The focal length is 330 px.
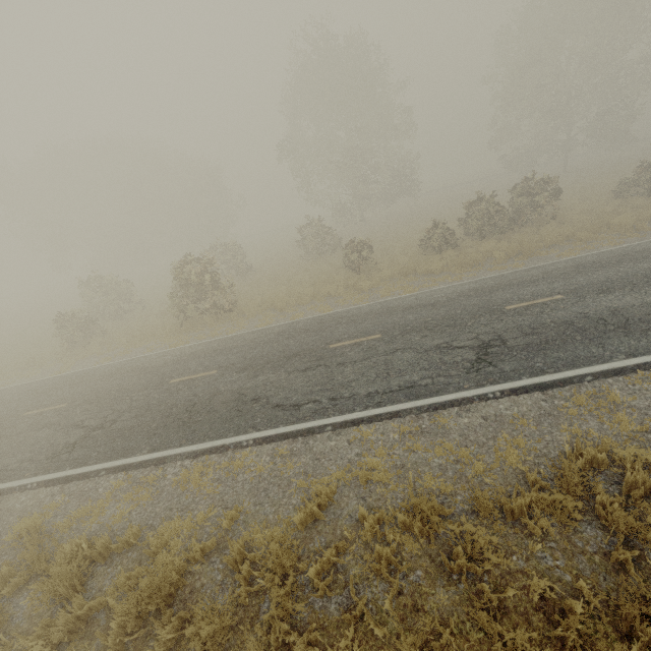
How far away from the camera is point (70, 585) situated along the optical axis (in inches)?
214

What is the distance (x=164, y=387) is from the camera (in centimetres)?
1132

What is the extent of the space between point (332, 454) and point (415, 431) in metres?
1.86

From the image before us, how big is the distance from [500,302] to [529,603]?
28.8 ft

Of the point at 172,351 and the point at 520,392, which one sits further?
the point at 172,351

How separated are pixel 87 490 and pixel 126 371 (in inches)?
262

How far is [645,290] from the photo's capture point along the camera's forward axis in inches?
372

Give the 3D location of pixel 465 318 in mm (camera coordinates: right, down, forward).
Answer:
(4522, -214, 10523)

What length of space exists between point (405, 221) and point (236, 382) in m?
25.3

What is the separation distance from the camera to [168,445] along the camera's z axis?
8.41 metres

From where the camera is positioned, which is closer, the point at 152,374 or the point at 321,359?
the point at 321,359

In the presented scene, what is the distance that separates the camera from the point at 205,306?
18172 millimetres

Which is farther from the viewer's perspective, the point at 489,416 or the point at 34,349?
the point at 34,349

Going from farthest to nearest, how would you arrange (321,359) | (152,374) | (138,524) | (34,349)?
1. (34,349)
2. (152,374)
3. (321,359)
4. (138,524)

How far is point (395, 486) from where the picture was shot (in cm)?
591

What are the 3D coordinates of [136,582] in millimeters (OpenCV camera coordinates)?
(-3152, 4291, 5438)

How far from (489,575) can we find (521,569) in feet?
1.39

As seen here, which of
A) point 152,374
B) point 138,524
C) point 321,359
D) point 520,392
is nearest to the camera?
point 138,524

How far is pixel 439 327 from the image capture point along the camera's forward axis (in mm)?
10445

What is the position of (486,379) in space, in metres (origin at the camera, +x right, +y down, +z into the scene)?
(3.82, 1.29, 7.72)
